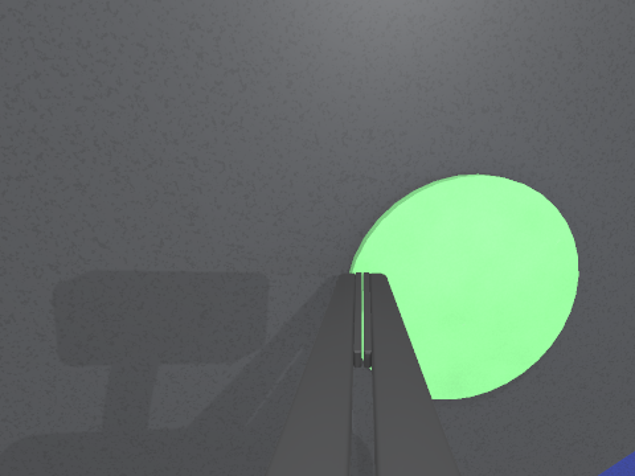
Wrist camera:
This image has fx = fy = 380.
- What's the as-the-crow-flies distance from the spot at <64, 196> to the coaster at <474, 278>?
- The distance from the spot at <64, 196> to the coaster at <474, 278> is 13.4cm.
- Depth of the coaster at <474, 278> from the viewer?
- In this image, the depth of the coaster at <474, 278> is roughly 13.3cm.
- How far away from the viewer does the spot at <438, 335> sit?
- The spot at <438, 335> lies at roughly 13.8cm from the camera.
